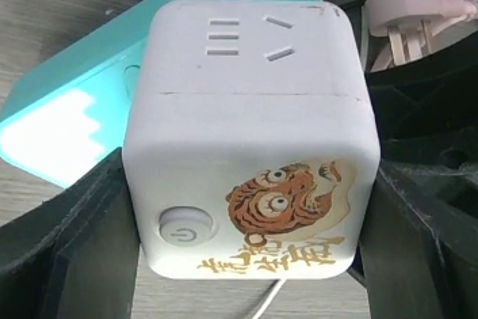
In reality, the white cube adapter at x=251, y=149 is 5 cm wide.
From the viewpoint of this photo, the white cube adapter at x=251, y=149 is 11 cm away.
